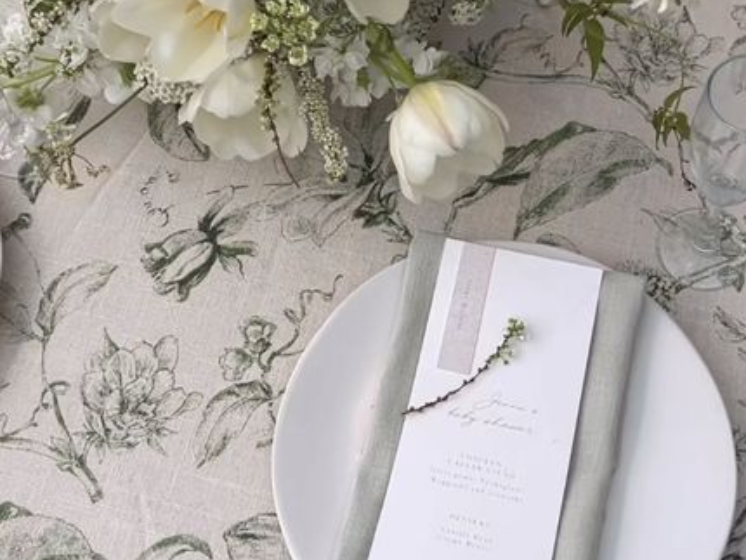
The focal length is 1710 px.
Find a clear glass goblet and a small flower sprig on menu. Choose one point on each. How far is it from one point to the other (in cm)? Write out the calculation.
Clear glass goblet: at (731, 158), depth ≈ 103.7 cm
Small flower sprig on menu: at (493, 359), depth ≈ 102.3 cm
Difference across the image ≈ 18.8 cm
Depth difference = 103.7 - 102.3 = 1.4 cm
Distance = √(difference across the image² + depth difference²) = √(18.8² + 1.4²) = 18.9 cm
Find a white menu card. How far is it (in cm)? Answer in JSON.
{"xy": [484, 448], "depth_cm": 100.0}
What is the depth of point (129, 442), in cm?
103.9
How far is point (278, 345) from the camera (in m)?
1.07
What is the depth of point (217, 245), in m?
1.11
